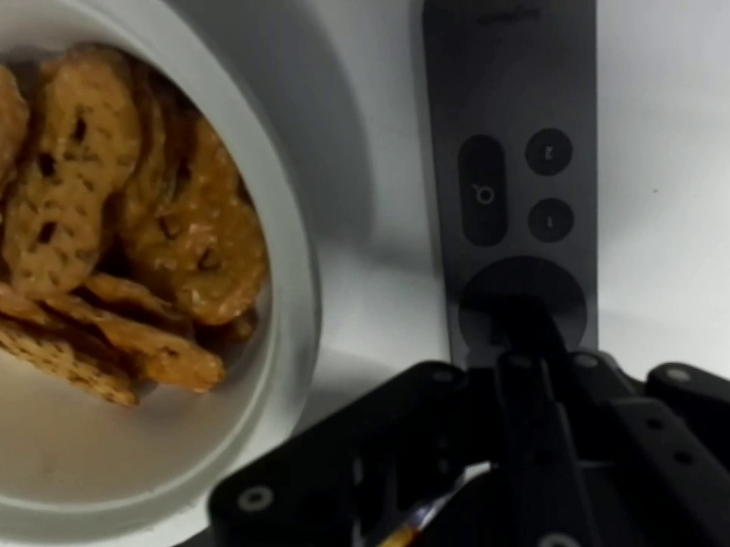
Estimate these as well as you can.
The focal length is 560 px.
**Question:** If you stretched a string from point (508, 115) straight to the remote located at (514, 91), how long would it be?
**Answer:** ~0.6cm

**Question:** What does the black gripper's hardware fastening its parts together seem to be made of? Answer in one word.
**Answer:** Metal

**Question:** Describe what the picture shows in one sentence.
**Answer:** A black robotic gripper reaches over a dark grey remote control lying on a white surface, next to a white bowl of brown, flat snack pieces.

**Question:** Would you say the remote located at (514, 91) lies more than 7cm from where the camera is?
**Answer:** yes

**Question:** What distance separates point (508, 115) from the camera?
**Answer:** ~15.1cm

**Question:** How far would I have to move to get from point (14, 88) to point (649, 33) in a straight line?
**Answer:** ~16.5cm

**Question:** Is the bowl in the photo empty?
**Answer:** No, it has brown snack pieces in it.

